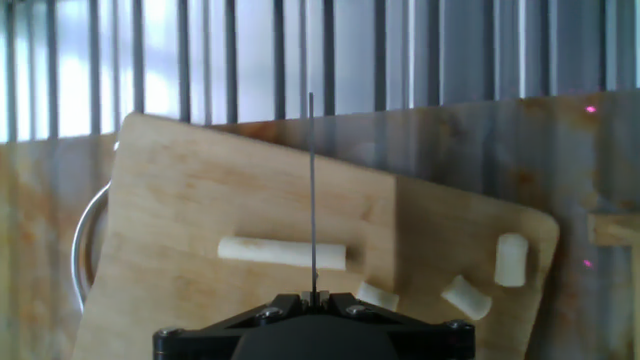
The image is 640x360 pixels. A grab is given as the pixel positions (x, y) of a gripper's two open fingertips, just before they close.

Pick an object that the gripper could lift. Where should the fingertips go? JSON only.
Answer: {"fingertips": [[479, 255], [540, 261]]}

